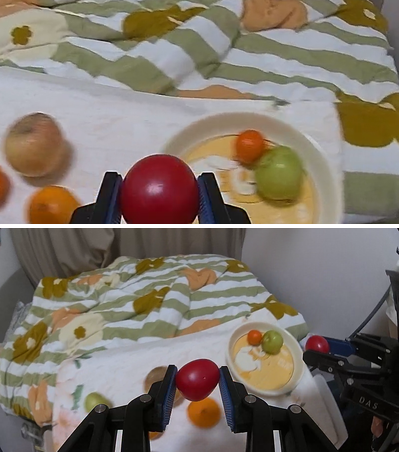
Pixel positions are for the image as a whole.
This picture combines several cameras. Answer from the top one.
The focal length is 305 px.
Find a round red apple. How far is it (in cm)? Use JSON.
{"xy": [159, 195], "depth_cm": 10.1}
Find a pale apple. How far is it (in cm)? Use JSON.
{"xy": [34, 145], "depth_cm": 29.1}
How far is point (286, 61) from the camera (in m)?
0.702
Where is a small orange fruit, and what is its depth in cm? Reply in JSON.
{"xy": [249, 145], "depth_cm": 30.2}
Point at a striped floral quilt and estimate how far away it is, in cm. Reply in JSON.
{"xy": [156, 17], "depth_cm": 77.5}
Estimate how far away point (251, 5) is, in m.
0.788
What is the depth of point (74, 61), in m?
0.731
